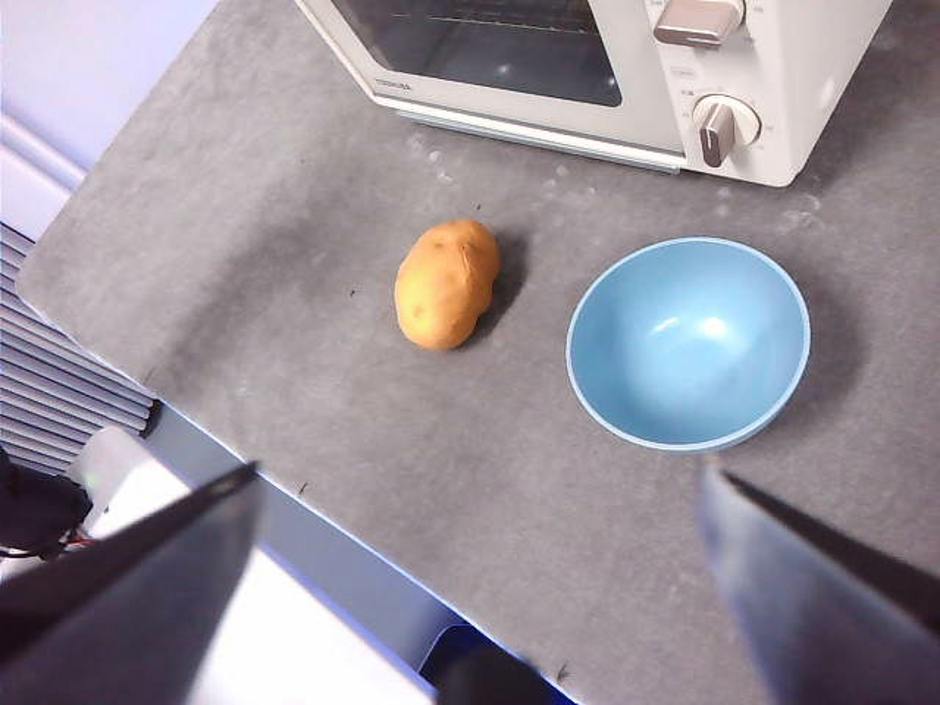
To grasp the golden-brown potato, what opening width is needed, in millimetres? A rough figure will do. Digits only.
67
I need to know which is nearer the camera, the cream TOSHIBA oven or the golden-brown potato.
cream TOSHIBA oven
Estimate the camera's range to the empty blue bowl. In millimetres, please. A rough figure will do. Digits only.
394
